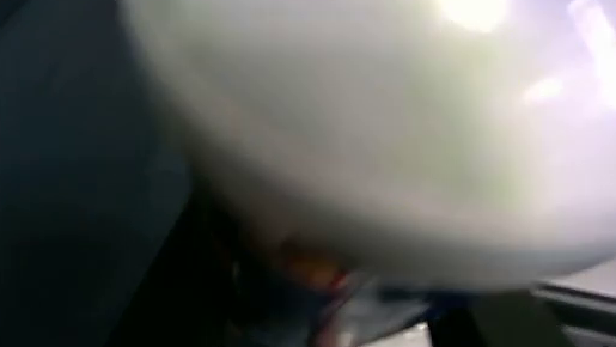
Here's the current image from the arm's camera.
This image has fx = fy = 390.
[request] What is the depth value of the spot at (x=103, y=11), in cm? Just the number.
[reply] 32.4
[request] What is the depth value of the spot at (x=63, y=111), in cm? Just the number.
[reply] 26.5
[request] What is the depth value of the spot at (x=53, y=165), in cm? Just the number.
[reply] 24.2
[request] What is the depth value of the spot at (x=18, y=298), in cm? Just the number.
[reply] 20.1
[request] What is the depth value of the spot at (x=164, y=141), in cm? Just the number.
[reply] 26.5
